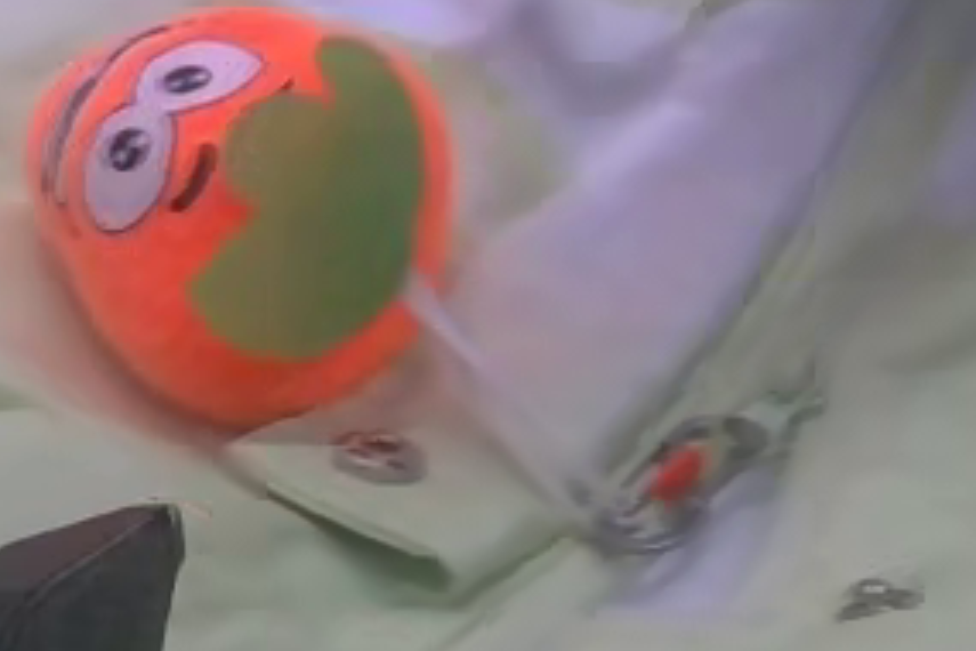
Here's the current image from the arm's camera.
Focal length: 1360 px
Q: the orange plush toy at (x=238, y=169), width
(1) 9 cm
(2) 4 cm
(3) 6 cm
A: (3)
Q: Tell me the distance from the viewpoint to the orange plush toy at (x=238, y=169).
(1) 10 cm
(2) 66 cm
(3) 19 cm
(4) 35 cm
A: (3)
